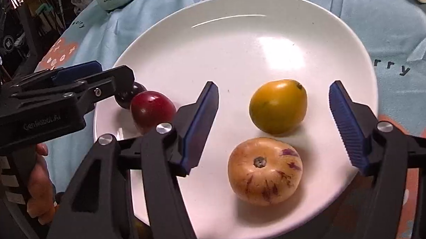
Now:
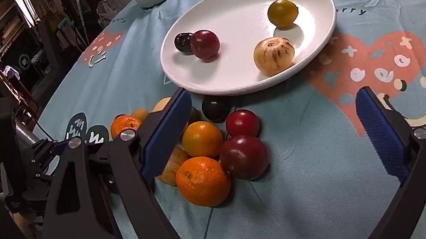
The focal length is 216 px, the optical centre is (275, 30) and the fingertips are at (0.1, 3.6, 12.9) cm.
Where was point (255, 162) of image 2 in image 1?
out of view
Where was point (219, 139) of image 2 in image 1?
out of view
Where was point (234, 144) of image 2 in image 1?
out of view
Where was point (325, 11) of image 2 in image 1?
[353, 65]
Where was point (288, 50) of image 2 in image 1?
[293, 179]
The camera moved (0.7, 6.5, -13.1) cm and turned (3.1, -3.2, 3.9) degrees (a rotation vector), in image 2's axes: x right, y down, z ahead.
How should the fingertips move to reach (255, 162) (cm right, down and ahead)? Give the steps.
In image 1: out of view, so can't triangulate
Estimated depth ≈ 14.4 cm
Right of the camera ≈ -1.6 cm
Down from the camera ≈ 10.2 cm
From the fingertips = (right, down, depth) - fingertips = (-1.6, 10.2, 14.4) - (0.1, 3.6, 12.9) = (-1.7, 6.6, 1.5) cm
Between the fingers? no
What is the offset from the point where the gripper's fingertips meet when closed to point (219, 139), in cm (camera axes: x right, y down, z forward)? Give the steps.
In image 1: out of view, so can't triangulate
Estimated depth ≈ 17.4 cm
Right of the camera ≈ -5.0 cm
Down from the camera ≈ 10.0 cm
From the fingertips = (right, down, depth) - fingertips = (-5.0, 10.0, 17.4) - (0.1, 3.6, 12.9) = (-5.1, 6.4, 4.5) cm
Between the fingers? no
